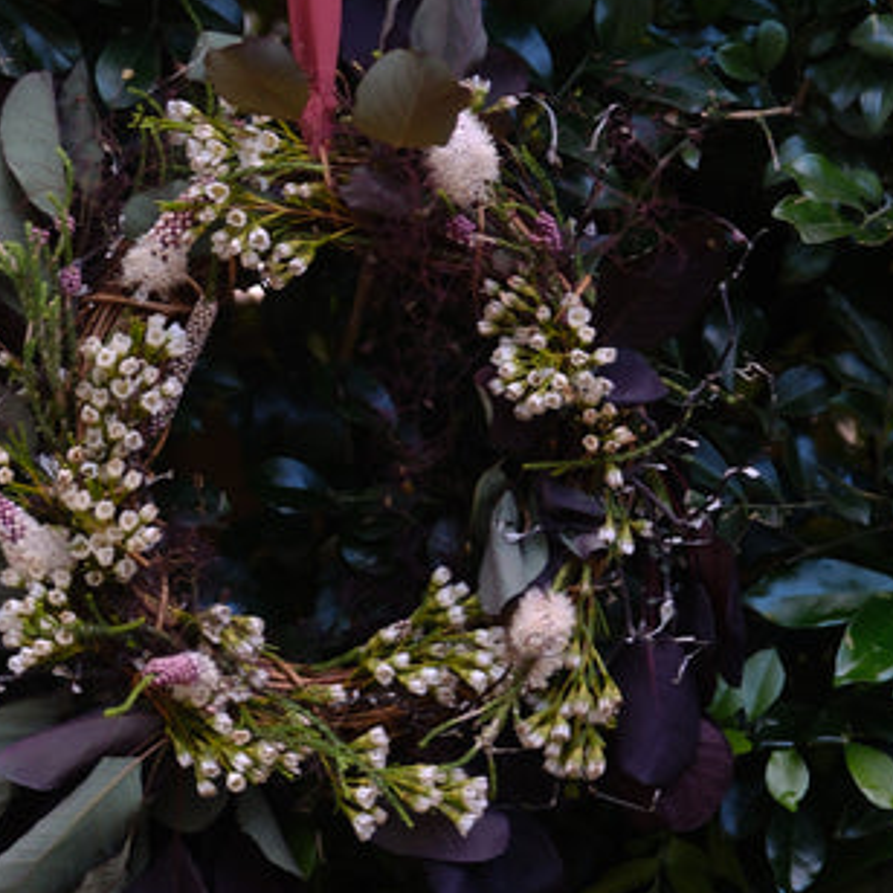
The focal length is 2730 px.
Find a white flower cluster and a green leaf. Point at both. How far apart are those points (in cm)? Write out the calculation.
White flower cluster: at (224, 705), depth: about 106.6 cm
Green leaf: at (59, 848), depth: about 105.1 cm
Gap in the image plane: about 8.2 cm
Depth gap = 106.6 - 105.1 = 1.5 cm
Distance = sqrt(gap in the image plane^2 + depth gap^2) = sqrt(8.2^2 + 1.5^2) = 8.3 cm
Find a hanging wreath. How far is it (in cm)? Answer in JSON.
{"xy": [152, 563], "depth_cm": 108.9}
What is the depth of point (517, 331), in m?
1.090
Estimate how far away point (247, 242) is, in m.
1.089
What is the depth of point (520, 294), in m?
1.098
